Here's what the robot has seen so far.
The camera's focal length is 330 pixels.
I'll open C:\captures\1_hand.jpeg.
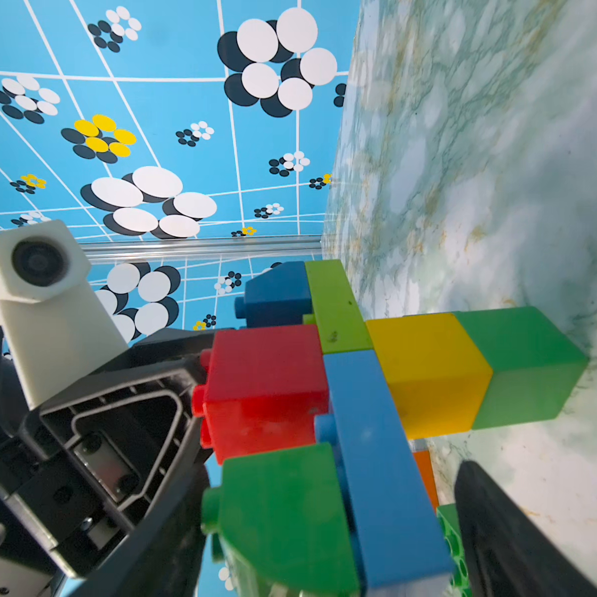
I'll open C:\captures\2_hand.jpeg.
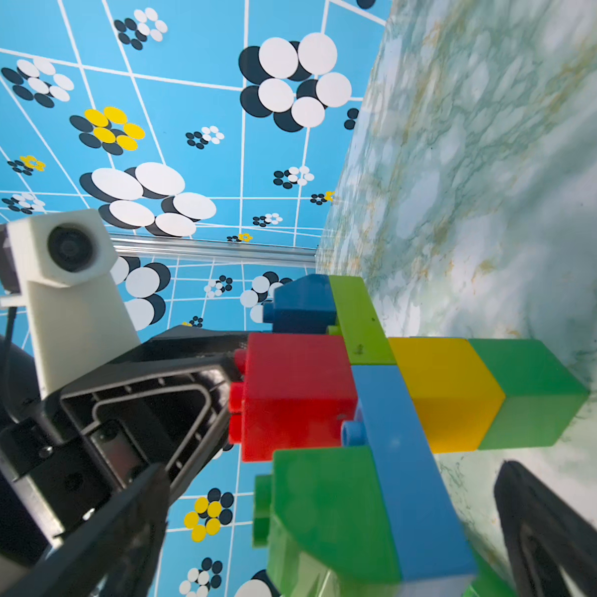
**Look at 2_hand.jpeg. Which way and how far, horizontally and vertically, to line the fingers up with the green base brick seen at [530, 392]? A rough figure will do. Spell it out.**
Right by seventy-six millimetres, up by one millimetre.

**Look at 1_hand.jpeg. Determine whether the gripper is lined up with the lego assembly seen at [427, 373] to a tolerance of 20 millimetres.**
No.

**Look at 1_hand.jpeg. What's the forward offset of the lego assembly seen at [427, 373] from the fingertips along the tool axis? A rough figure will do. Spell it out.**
Twenty-six millimetres.

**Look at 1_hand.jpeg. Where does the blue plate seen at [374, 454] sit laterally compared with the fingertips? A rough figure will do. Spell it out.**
Right by twelve millimetres.

